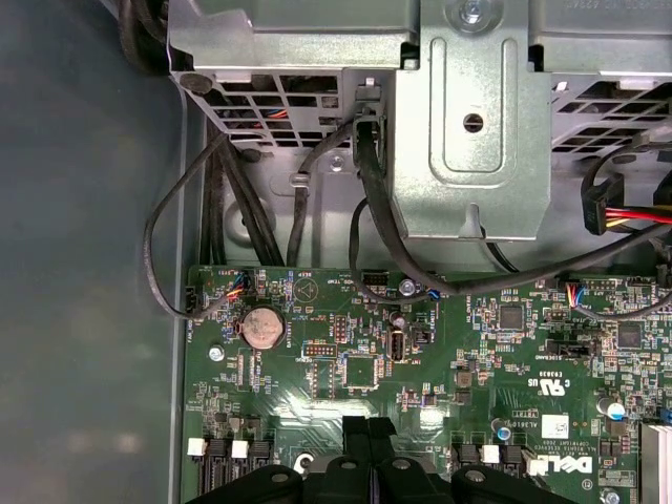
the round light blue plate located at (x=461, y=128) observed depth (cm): Round light blue plate not found.
the spot at (x=53, y=203) depth (cm): 12
the spot at (x=462, y=250)-the spot at (x=387, y=479) closer to camera: spot at (x=387, y=479)
